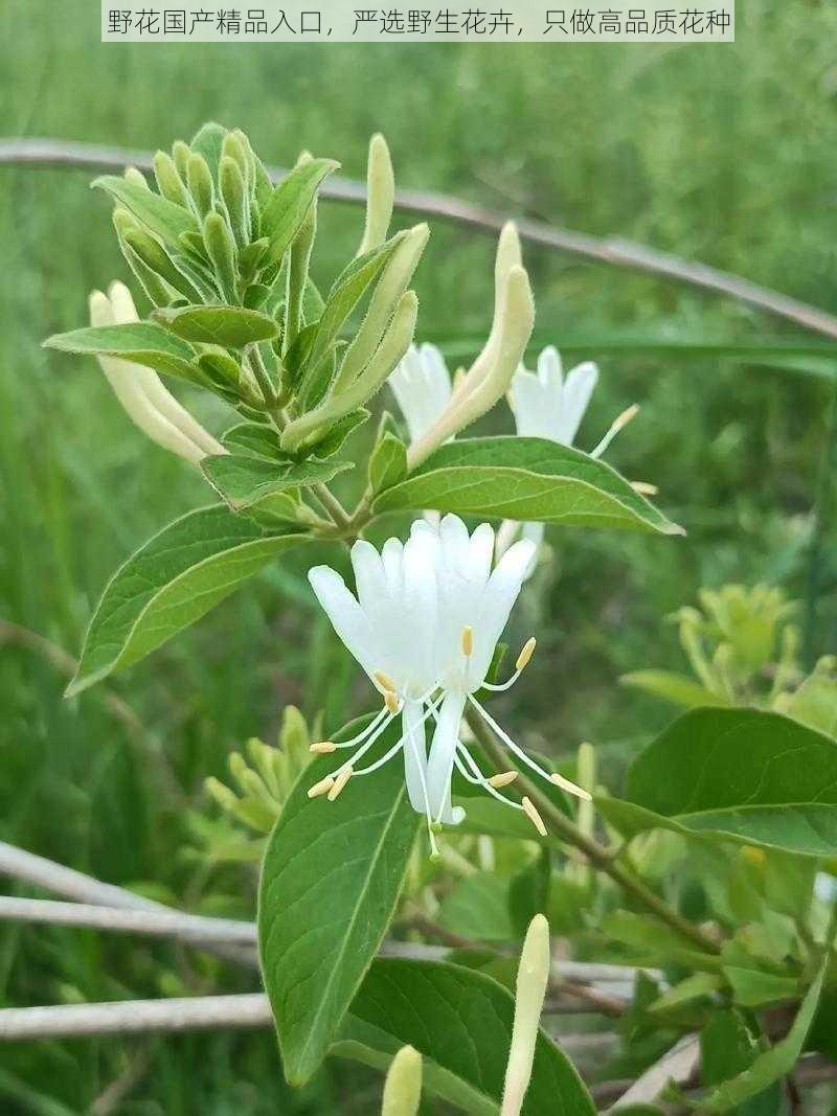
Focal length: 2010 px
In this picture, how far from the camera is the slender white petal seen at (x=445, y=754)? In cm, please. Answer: 29.7
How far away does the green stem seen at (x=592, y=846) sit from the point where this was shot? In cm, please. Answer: 32.9
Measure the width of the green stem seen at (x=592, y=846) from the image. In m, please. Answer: 0.003
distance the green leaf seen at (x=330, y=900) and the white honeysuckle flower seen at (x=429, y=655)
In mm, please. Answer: 39
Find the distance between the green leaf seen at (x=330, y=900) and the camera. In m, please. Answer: 0.293
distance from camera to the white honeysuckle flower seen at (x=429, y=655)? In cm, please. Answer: 29.8
